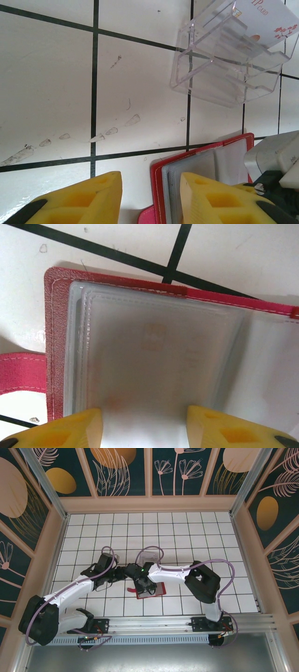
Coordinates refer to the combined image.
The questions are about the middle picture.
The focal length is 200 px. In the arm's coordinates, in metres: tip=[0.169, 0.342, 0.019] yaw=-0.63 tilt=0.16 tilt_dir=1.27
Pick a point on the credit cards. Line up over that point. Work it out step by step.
Credit cards: pixel (155, 343)
Going straight down, the gripper lands at: (143, 417)
Gap right in the image ≈ 0.005 m
Gap up in the image ≈ 0.037 m
Image right, in the arm's axes = (cos(yaw), sin(yaw)) = (cos(-0.63), sin(-0.63)) = (0.808, -0.589)
Image up, in the arm's axes = (-sin(yaw), cos(yaw)) = (0.589, 0.808)
Move = gap right × image right + gap up × image up = 0.005 × (0.808, -0.589) + 0.037 × (0.589, 0.808) = (0.026, 0.027) m
New position = tip + move = (0.169, 0.342) + (0.026, 0.027) = (0.195, 0.369) m
Distance to move = √(0.026² + 0.027²) = 0.037 m
Already lined up (within 0.02 m)? 0.037 ≥ 0.02, so no
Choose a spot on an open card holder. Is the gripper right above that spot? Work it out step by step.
Open card holder: pixel (55, 328)
Going straight down, the gripper lands at: (143, 417)
Gap right in the image ≈ -0.039 m
Gap up in the image ≈ 0.042 m
Image right, in the arm's axes = (cos(yaw), sin(yaw)) = (cos(-0.63), sin(-0.63)) = (0.808, -0.589)
Image up, in the arm's axes = (-sin(yaw), cos(yaw)) = (0.589, 0.808)
Move = gap right × image right + gap up × image up = -0.039 × (0.808, -0.589) + 0.042 × (0.589, 0.808) = (-0.007, 0.057) m
New position = tip + move = (0.169, 0.342) + (-0.007, 0.057) = (0.162, 0.399) m
Distance to move = √((-0.007)² + 0.057²) = 0.057 m
Lined up (within 0.02 m)? 0.057 ≥ 0.02, so no
